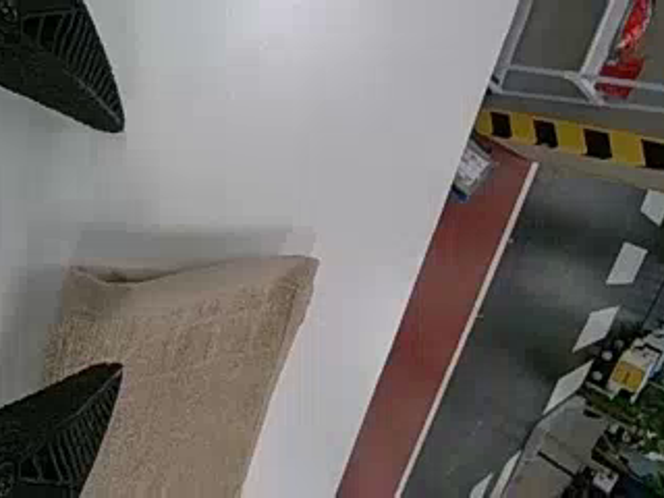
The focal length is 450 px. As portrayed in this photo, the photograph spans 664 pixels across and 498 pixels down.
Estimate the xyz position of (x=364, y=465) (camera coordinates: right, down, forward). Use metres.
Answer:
(0.181, 1.245, 2.590)

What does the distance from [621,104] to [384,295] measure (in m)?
1.584

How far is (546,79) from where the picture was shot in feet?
5.839

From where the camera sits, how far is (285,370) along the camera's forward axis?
0.341m

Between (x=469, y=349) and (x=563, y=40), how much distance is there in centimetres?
200.9

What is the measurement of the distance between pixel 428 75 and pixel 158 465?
1.063 feet

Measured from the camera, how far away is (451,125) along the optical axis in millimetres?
375

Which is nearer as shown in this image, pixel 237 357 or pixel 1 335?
pixel 1 335

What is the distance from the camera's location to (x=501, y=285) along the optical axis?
3067 mm

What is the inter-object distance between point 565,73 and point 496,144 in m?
0.876

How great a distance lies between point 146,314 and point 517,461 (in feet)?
21.907

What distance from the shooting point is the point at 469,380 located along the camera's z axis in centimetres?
336.0

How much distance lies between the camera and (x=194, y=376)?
10.65 inches

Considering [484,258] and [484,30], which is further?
[484,258]

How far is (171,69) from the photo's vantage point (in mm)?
199

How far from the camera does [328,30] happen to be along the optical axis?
25.3cm

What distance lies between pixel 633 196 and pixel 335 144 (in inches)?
223.43

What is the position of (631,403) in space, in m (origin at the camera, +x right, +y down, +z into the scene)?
(4.697, 2.433, 7.349)

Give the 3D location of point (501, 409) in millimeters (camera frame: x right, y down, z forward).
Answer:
(1584, 1517, 4338)

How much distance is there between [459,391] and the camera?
10.759ft

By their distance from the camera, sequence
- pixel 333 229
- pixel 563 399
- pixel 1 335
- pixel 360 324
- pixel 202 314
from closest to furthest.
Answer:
1. pixel 1 335
2. pixel 202 314
3. pixel 333 229
4. pixel 360 324
5. pixel 563 399

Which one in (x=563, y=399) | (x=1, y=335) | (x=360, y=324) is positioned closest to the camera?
(x=1, y=335)

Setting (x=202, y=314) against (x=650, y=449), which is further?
(x=650, y=449)
